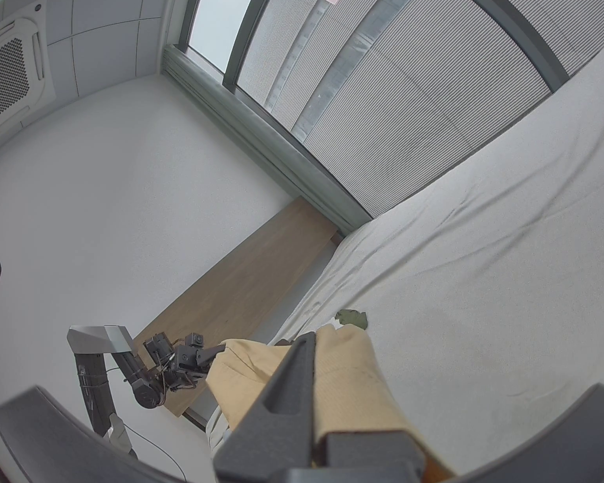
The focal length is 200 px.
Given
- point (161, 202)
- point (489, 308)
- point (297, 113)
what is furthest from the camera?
point (297, 113)

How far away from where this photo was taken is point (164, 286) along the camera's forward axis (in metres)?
0.946

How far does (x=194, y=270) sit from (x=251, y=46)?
161.6 centimetres

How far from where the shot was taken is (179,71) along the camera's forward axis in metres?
1.295

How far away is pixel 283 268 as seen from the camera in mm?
1221

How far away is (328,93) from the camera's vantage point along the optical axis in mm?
1073

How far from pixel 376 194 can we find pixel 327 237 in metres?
0.460

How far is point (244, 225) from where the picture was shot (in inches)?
51.47

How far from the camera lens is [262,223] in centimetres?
137.5

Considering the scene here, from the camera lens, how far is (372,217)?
4.536ft

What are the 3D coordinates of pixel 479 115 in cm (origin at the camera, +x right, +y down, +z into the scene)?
(86.6, -60.8, 66.4)

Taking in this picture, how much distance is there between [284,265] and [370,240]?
529 millimetres

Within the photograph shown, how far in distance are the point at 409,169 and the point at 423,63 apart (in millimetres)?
596

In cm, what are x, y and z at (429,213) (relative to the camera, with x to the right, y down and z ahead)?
(48.6, -10.2, 68.2)

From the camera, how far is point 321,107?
1159 millimetres

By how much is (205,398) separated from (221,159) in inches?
59.74

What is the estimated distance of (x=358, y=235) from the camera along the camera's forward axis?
4.131 feet

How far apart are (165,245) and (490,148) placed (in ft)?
5.414

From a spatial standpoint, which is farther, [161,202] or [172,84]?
[172,84]

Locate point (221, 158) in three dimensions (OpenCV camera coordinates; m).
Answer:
(-0.626, -0.627, 1.432)

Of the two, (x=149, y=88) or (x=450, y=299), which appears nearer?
(x=450, y=299)

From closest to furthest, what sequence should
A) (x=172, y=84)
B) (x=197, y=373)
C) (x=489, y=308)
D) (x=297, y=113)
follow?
(x=489, y=308), (x=197, y=373), (x=297, y=113), (x=172, y=84)

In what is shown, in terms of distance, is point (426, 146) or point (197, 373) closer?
point (197, 373)
